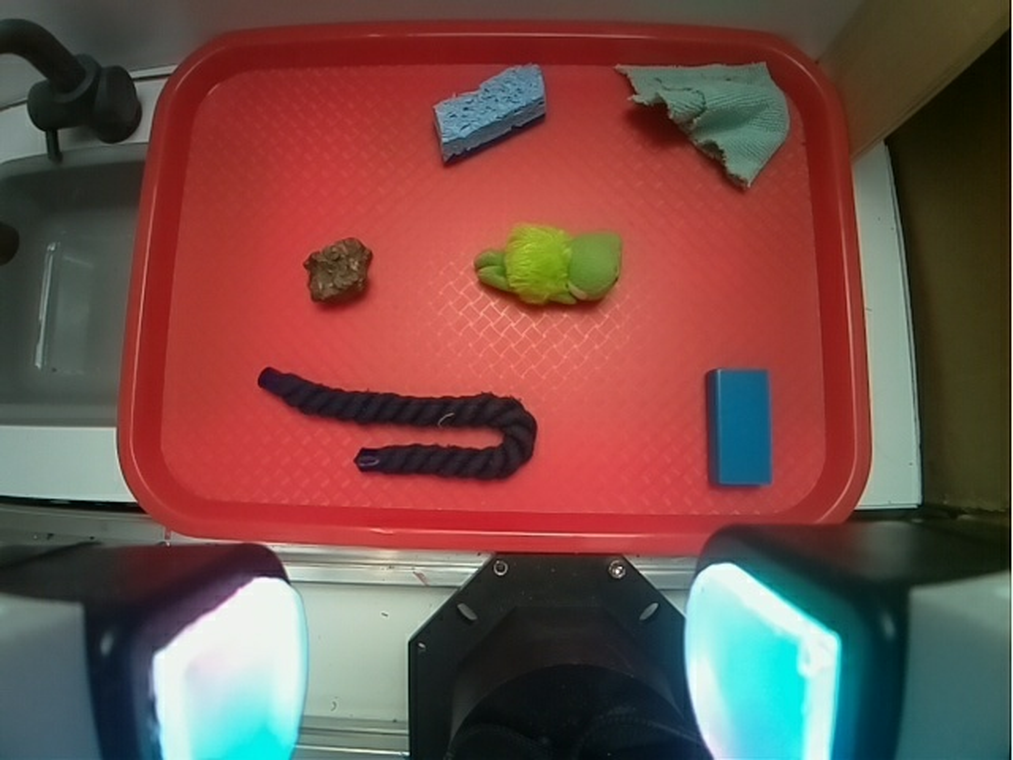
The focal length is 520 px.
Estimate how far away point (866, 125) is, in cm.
27.4
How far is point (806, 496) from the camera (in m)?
0.283
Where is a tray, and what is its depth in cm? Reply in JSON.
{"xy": [174, 459], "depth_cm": 29.8}
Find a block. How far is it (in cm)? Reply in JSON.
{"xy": [738, 425], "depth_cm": 27.9}
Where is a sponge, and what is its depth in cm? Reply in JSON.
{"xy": [491, 111], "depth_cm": 29.2}
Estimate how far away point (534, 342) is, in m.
0.296
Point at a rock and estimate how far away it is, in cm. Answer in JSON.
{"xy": [339, 269], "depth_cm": 28.8}
